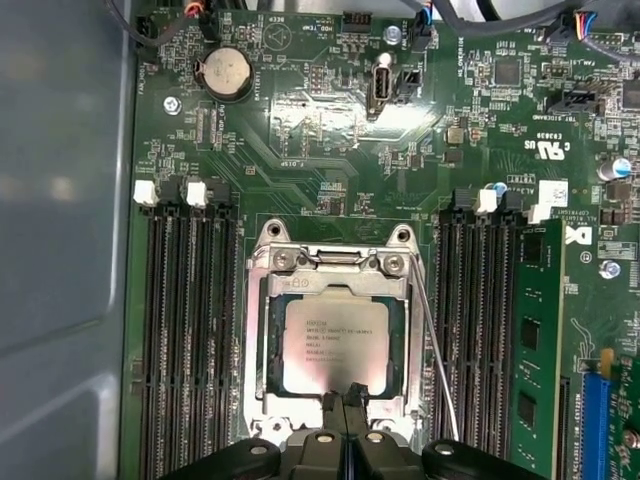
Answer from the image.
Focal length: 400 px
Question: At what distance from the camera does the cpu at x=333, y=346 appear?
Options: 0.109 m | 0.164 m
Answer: 0.164 m

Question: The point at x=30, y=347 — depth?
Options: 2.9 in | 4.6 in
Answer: 4.6 in

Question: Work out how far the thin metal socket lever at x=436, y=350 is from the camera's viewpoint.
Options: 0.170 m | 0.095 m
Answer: 0.170 m

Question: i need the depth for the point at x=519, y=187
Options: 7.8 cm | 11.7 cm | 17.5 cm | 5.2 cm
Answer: 17.5 cm

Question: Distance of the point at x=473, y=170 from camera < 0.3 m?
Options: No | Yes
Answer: Yes

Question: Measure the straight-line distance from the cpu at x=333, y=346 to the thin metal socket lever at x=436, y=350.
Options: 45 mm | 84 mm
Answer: 45 mm

